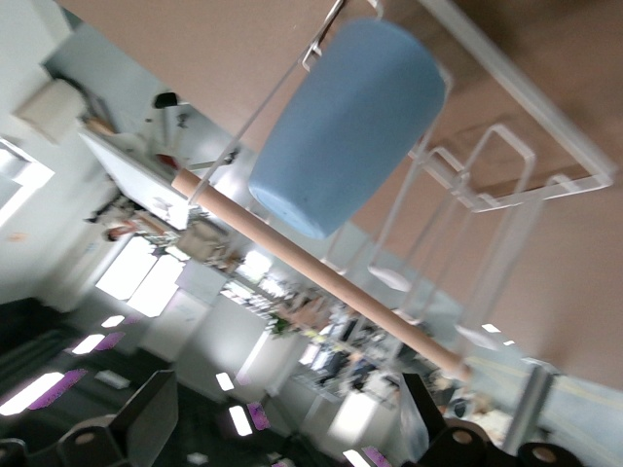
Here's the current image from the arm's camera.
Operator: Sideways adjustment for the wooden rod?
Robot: 4.8 cm to the left
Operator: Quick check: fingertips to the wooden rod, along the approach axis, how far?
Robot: 6.9 cm
